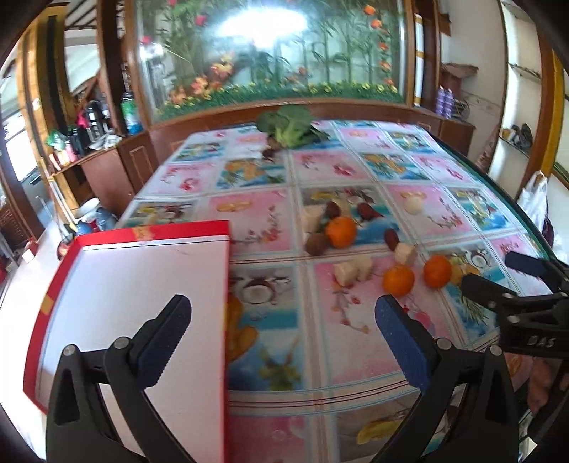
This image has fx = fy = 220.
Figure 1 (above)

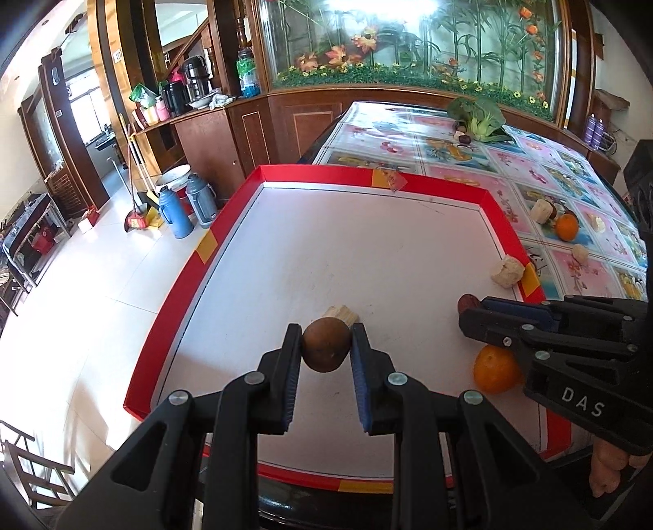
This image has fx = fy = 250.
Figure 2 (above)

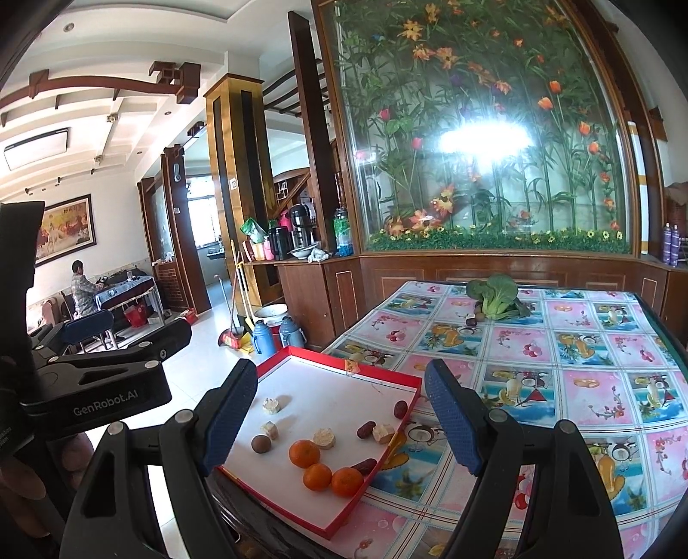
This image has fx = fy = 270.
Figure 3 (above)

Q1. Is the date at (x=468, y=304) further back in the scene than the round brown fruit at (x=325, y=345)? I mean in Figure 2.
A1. yes

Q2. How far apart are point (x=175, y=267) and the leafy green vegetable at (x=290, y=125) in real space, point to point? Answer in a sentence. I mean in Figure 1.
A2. The distance separating point (x=175, y=267) and the leafy green vegetable at (x=290, y=125) is roughly 35.3 cm.

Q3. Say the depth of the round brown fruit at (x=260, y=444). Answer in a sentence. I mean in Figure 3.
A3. The range from the camera to the round brown fruit at (x=260, y=444) is 26.0 cm.

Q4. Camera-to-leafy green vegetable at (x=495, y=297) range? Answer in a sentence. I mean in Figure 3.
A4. The camera sees the leafy green vegetable at (x=495, y=297) at a depth of 49.2 cm.

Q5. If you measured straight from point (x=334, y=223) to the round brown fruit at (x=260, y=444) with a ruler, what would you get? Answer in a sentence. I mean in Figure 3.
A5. The actual distance between point (x=334, y=223) and the round brown fruit at (x=260, y=444) is close to 142.6 cm.

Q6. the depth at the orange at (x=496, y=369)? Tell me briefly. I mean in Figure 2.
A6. The depth of the orange at (x=496, y=369) is 9.9 cm.

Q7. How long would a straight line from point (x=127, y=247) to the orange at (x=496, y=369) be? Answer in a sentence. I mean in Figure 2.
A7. The estimated distance from the orange at (x=496, y=369) to point (x=127, y=247) is 205.6 cm.

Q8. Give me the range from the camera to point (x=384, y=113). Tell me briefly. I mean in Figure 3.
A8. Measured from the camera, point (x=384, y=113) is 127.1 cm away.

